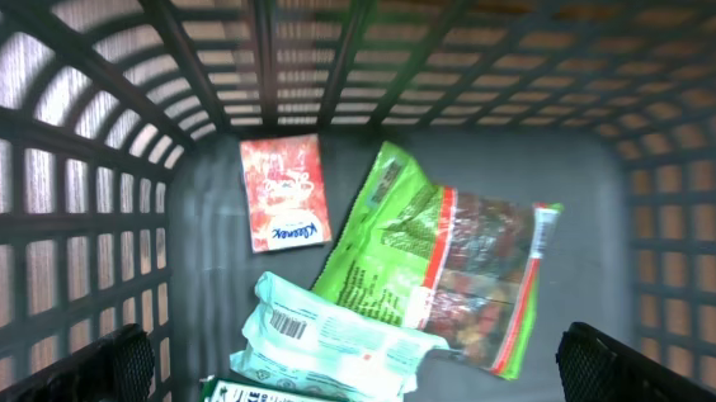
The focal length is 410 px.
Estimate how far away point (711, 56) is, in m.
0.21
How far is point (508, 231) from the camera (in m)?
0.31
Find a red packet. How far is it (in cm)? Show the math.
Position in the image: (282, 160)
Opposite edges: (279, 138), (292, 246)
Apparent size = √((292 − 279)² + (246 − 138)²) = 109 px
True size ≈ 7.1 cm
Depth = focal length × true size ÷ apparent size = 410 × 7.1 ÷ 109 = 26.7 cm
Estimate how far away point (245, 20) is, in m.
0.15
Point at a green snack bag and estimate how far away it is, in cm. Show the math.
Position in the image: (437, 256)
Opposite edges: (347, 222), (535, 292)
Apparent size = √((535 − 347)² + (292 − 222)²) = 201 px
True size ≈ 15.3 cm
Depth = focal length × true size ÷ apparent size = 410 × 15.3 ÷ 201 = 31.2 cm
